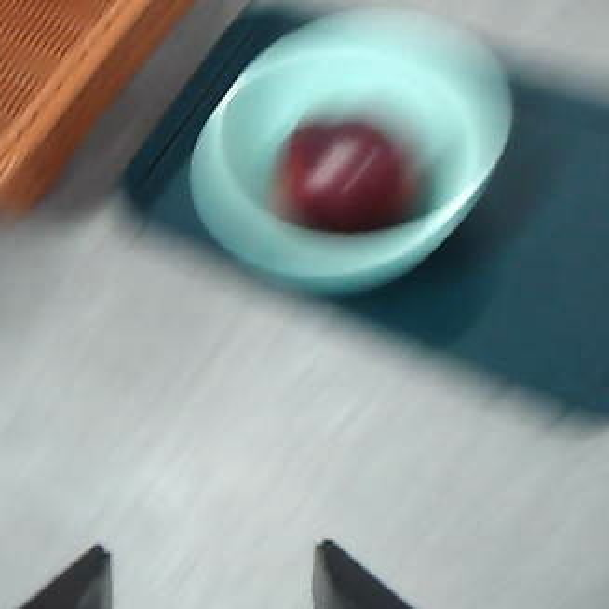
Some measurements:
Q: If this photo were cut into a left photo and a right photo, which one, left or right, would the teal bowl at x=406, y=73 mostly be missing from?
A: left
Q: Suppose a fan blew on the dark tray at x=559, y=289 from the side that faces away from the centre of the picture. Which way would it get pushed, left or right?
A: left
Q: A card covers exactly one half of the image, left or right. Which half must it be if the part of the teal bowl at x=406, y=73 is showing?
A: left
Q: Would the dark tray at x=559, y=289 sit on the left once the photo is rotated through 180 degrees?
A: yes
